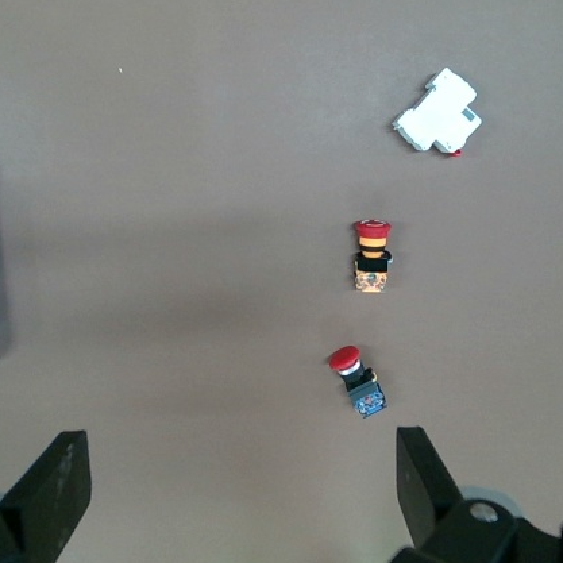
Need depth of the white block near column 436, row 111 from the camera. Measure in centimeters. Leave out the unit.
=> 53.7
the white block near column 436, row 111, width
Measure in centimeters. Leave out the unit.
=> 8.3
